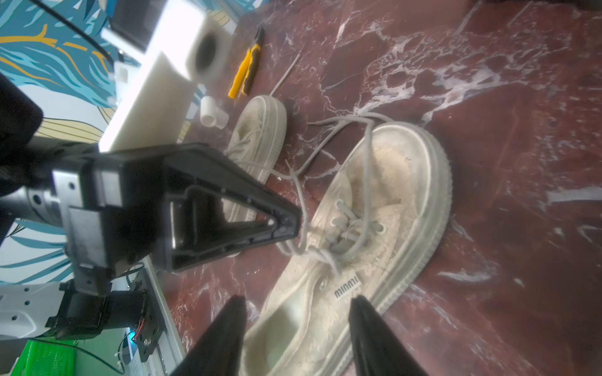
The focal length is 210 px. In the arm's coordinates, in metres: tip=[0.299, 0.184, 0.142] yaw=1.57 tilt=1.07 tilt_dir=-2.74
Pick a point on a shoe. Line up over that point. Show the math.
Shoe: at (371, 260)
Spot straight below the gripper: (381, 304)
Error right in the picture ≈ 0.009 m (measured parallel to the ground, though from here the point appears left of the landing spot)
Error up in the picture ≈ 0.028 m
Picture right, in the arm's axes = (cos(yaw), sin(yaw)) = (cos(1.57), sin(1.57)) = (0.001, 1.000)
Picture up, in the arm's axes = (-sin(yaw), cos(yaw)) = (-1.000, 0.001)
Move = error right × picture right + error up × picture up = 0.009 × (0.001, 1.000) + 0.028 × (-1.000, 0.001) = (-0.028, 0.009) m
Goal = tip + move = (0.299, 0.184) + (-0.028, 0.009) = (0.271, 0.193) m
Distance to move = √((-0.028)² + 0.009²) = 0.029 m
Lined up already (within 0.02 m)? 0.029 ≥ 0.02, so no
